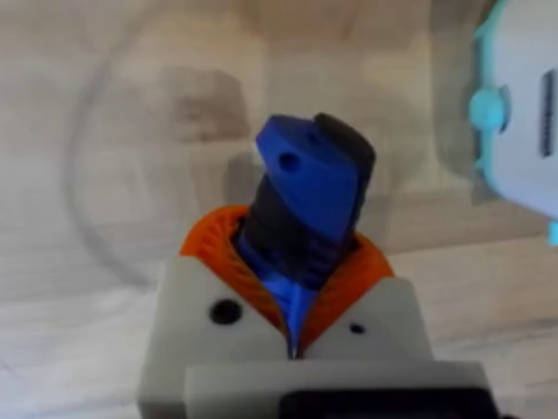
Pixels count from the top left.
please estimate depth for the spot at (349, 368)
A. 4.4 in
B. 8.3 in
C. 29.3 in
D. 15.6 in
A
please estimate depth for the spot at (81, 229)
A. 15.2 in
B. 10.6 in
B
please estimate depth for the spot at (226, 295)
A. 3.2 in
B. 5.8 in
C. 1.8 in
B
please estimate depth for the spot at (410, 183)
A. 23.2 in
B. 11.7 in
B
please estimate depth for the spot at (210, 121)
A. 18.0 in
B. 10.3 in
B
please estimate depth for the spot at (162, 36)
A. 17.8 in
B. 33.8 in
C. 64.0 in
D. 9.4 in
D
